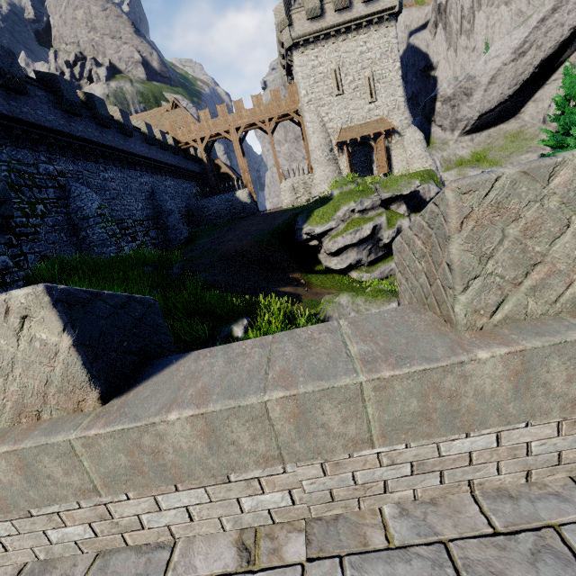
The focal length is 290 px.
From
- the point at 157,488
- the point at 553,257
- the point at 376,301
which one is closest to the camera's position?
the point at 553,257

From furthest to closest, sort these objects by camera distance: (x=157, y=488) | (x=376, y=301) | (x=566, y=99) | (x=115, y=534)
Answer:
(x=566, y=99)
(x=376, y=301)
(x=115, y=534)
(x=157, y=488)

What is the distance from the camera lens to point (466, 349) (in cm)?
176

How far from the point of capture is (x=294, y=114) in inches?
1256

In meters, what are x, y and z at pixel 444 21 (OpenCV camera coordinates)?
(24.35, -41.61, 44.91)

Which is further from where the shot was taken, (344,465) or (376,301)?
(376,301)

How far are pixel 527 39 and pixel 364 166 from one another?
1793 cm

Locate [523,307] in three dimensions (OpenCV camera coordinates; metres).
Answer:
(1.53, 0.13, 1.87)

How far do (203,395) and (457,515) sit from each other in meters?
1.84

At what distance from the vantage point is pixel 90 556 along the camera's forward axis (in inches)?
86.7

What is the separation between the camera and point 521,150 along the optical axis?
29.2m

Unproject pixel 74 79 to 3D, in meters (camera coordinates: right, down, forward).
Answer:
(-55.57, -54.17, 74.88)

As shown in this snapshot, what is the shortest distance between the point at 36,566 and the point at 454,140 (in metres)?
42.0

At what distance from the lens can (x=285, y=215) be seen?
25078mm

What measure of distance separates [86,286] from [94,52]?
104 meters

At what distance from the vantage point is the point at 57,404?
2.16 metres

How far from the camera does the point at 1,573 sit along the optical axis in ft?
7.35

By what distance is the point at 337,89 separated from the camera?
92.9 ft

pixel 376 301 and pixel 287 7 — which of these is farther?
pixel 287 7

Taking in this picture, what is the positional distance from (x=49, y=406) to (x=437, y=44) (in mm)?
64890

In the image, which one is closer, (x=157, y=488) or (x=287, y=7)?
(x=157, y=488)

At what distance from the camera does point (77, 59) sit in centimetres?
7731

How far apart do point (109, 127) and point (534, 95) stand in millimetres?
40290
